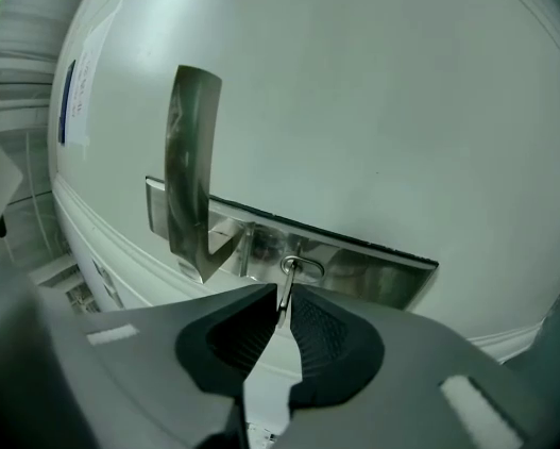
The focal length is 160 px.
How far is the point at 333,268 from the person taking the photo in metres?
0.139

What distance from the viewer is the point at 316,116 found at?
0.300ft

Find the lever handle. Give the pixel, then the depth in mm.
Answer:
(192,159), 70 mm

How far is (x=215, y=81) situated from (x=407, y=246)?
18.5 centimetres

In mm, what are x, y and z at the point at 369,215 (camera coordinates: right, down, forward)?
(66, -6, 109)

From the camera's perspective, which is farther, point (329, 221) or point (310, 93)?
point (329, 221)

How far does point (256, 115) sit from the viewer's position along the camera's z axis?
0.101 m

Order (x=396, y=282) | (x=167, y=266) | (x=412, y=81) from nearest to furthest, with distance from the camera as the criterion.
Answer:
(x=412, y=81), (x=396, y=282), (x=167, y=266)

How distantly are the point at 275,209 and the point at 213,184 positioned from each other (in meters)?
0.061

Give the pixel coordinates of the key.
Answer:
(287, 286)

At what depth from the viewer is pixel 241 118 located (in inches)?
4.10

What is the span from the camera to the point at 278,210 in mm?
127

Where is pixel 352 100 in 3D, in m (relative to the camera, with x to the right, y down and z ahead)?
(0.047, -0.079, 0.080)

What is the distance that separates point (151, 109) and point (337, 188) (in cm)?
20.9

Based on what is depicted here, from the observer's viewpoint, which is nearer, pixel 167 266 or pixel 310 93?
pixel 310 93

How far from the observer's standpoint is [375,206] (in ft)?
0.344

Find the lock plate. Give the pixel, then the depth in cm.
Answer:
[368, 273], 13.8 cm

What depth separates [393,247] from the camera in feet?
0.377

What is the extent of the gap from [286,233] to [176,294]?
20.5 centimetres

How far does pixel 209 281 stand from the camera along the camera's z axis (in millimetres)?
186
